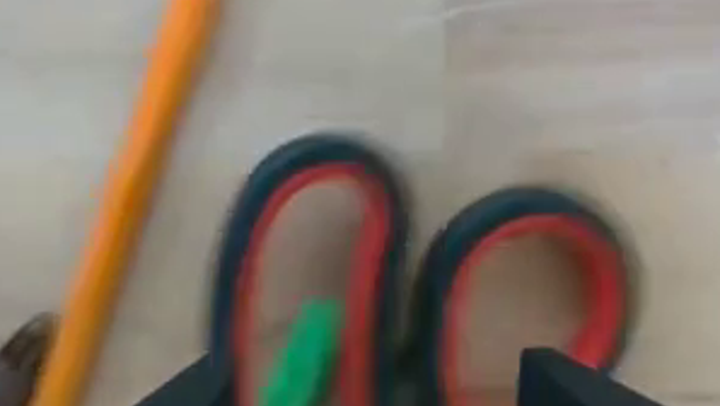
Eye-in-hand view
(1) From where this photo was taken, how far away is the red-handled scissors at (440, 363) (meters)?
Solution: 0.146
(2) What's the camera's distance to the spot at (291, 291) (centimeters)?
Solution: 14.9
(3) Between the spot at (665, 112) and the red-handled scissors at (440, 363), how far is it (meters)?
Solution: 0.060
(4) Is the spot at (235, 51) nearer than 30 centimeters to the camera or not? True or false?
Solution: True
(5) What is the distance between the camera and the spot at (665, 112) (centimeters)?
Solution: 14.3
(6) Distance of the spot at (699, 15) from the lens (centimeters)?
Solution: 14.1
